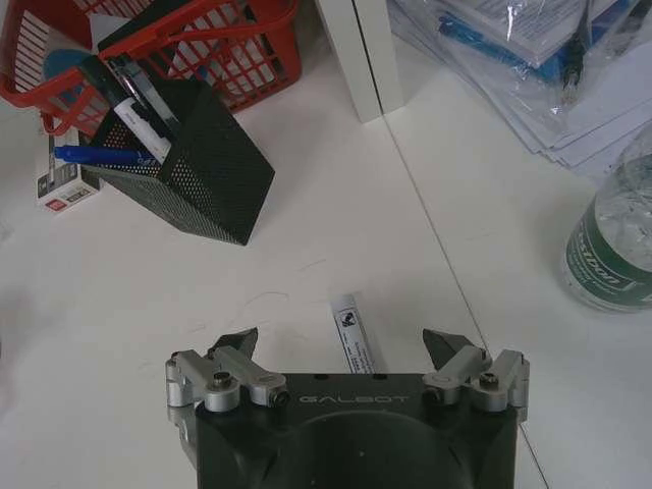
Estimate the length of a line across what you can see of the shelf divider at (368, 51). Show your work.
True size ≈ 3.9 cm
Edge pixels: (338, 62), (393, 42)
Size in the image = √((393 - 338)² + (62 - 42)²) = 59 px
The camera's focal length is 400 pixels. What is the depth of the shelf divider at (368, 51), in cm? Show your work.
Depth = focal length · true size / size in the image = 400 · 3.9 / 59 = 26.4 cm
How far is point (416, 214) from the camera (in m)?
0.290
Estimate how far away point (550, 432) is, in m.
0.219
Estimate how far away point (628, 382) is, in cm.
21.7
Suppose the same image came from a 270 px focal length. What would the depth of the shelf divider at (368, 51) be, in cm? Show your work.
Depth = focal length · true size / size in the image = 270 · 3.9 / 59 = 17.8 cm
